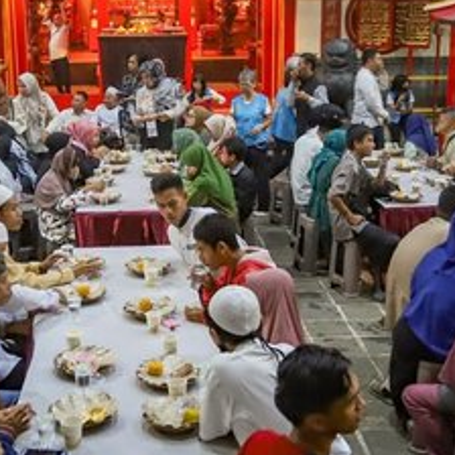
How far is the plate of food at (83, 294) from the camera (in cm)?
509.0
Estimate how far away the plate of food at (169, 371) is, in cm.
399.6
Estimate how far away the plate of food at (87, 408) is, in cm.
371.9
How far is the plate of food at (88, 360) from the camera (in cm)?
417.6
